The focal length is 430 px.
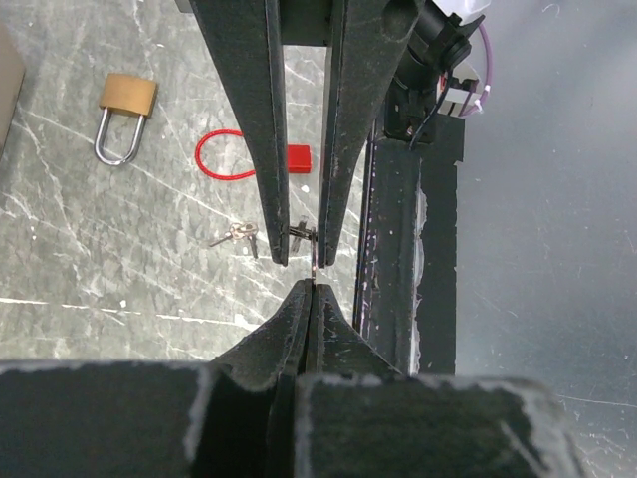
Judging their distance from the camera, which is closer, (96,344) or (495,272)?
(96,344)

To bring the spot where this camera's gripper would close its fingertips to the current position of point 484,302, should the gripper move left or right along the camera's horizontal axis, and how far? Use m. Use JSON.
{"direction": "right", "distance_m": 0.208}

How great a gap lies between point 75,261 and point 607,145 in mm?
731

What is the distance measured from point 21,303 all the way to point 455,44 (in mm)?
542

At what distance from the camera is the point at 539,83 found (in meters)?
0.630

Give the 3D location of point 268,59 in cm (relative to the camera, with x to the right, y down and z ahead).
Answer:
(-1.2, -4.2, 10.1)

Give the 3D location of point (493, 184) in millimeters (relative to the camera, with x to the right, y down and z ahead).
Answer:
(237, -74, 573)

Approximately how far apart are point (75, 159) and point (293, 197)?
0.255 meters

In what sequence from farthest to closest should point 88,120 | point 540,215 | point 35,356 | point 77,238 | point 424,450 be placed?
point 540,215 > point 88,120 > point 77,238 > point 35,356 > point 424,450

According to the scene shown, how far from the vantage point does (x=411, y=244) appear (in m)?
0.535

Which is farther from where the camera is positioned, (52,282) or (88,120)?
(88,120)

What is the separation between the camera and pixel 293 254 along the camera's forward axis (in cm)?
51.3

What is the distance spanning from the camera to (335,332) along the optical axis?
96mm

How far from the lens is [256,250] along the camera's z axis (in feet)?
1.664

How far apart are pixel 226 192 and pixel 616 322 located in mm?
533

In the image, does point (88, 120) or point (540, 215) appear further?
point (540, 215)

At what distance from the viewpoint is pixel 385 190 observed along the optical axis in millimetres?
549

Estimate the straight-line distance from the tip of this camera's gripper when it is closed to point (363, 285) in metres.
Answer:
0.372

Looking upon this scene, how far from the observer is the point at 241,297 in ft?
1.615

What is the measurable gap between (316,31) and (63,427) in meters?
0.141

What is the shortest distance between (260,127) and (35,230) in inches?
18.60

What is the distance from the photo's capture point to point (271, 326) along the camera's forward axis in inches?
3.97

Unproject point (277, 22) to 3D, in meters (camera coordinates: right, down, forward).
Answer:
(-0.009, -0.049, 0.097)

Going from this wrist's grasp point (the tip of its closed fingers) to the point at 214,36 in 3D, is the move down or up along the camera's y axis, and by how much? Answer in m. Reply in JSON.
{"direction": "up", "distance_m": 0.064}

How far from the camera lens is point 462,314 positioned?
520 millimetres

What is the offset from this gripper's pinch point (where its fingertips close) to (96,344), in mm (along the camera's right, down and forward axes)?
(-234, 92, 310)

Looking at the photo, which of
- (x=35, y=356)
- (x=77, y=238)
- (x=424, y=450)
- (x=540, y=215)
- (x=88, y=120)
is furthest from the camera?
(x=540, y=215)
